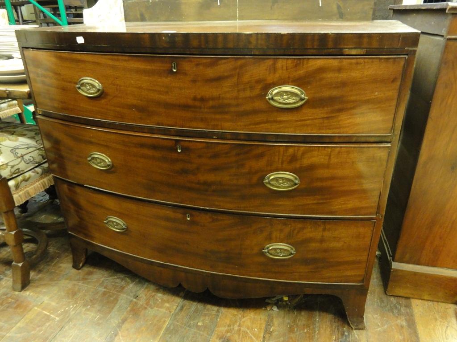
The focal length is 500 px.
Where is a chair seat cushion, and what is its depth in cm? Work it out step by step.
Pixel: (28, 177)
Edges: (10, 188), (48, 166)
Apparent size = sqrt((48 - 10)**2 + (188 - 166)**2) = 44 px
Real size ~ 14.4 cm
Distance from the camera = focal length * real size / apparent size = 500 * 14.4 / 44 = 163.6 cm
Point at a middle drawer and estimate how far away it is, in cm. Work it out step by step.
Pixel: (222, 171)
Edges: (47, 152), (381, 185)
Apparent size = sqrt((381 - 47)**2 + (185 - 152)**2) = 336 px
Real size ~ 92.1 cm
Distance from the camera = focal length * real size / apparent size = 500 * 92.1 / 336 = 137.1 cm
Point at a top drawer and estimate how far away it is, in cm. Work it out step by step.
Pixel: (224, 91)
Edges: (32, 82), (396, 96)
Apparent size = sqrt((396 - 32)**2 + (96 - 82)**2) = 364 px
Real size ~ 92.3 cm
Distance from the camera = focal length * real size / apparent size = 500 * 92.3 / 364 = 126.8 cm
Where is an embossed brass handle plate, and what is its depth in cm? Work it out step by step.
Pixel: (286, 96)
Edges: (266, 96), (307, 97)
Apparent size = sqrt((307 - 266)**2 + (97 - 96)**2) = 41 px
Real size ~ 10.0 cm
Distance from the camera = focal length * real size / apparent size = 500 * 10.0 / 41 = 122.0 cm
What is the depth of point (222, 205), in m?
1.414
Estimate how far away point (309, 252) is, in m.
1.443
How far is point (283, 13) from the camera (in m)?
1.676
